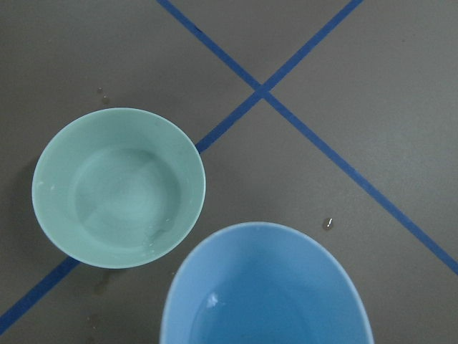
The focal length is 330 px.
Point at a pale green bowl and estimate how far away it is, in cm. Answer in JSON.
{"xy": [118, 184], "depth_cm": 27.5}
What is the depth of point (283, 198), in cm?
30.3
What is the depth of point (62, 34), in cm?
31.5
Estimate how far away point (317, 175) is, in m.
0.316
